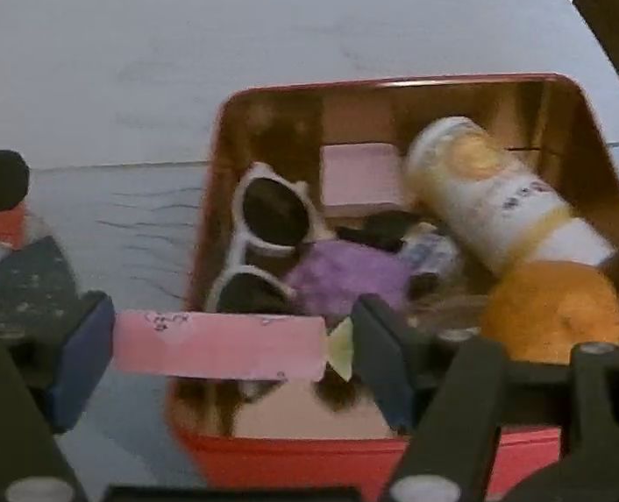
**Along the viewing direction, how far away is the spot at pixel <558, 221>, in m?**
Estimated at 0.257 m.

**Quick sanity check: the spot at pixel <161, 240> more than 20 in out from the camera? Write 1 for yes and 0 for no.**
0

